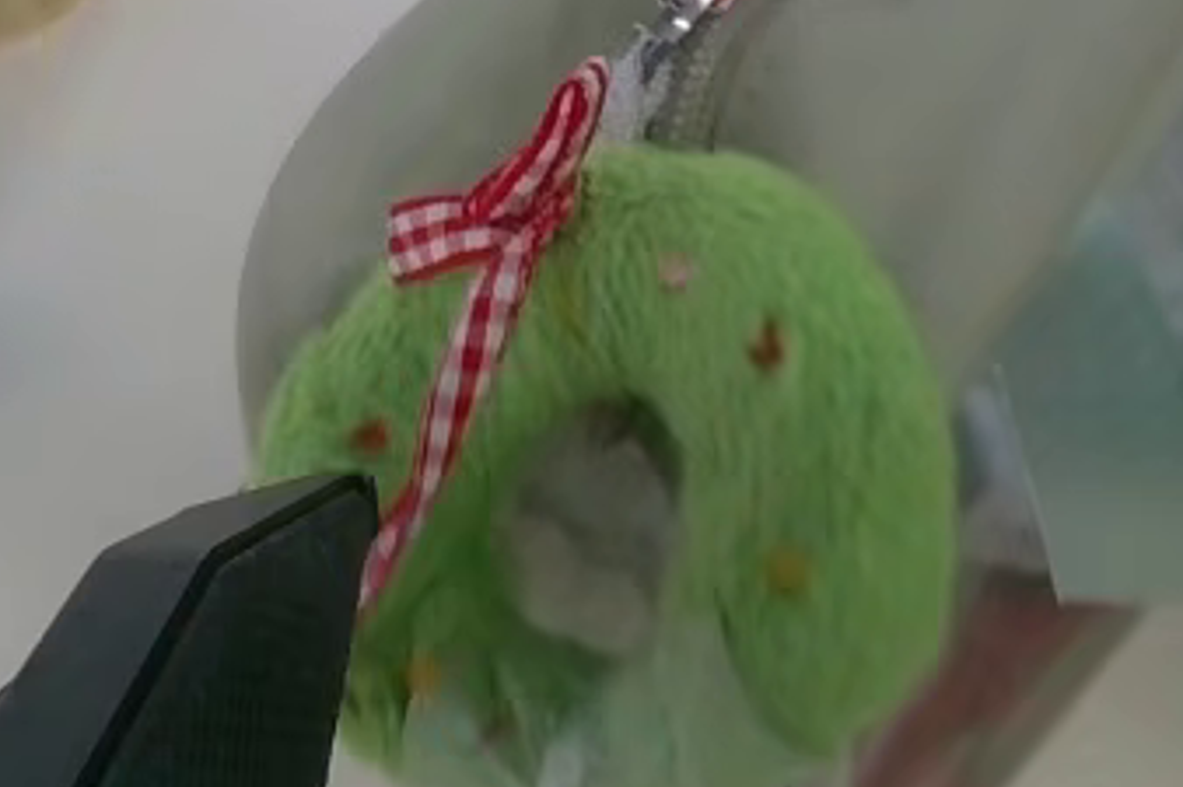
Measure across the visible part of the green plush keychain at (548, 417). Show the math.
Actual size ≈ 6.2 cm
Edge pixels: (395, 213), (809, 764)
Apparent size = √((809 − 395)² + (764 − 213)²) = 689 px
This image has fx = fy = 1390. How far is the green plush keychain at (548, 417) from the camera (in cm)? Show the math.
Distance = focal length × actual size ÷ apparent size = 1390 × 6.2 ÷ 689 = 12.5 cm
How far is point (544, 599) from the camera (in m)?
0.129
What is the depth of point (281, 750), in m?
0.082
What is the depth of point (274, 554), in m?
0.082
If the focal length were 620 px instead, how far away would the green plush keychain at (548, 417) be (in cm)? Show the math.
Distance = focal length × actual size ÷ apparent size = 620 × 6.2 ÷ 689 = 5.6 cm
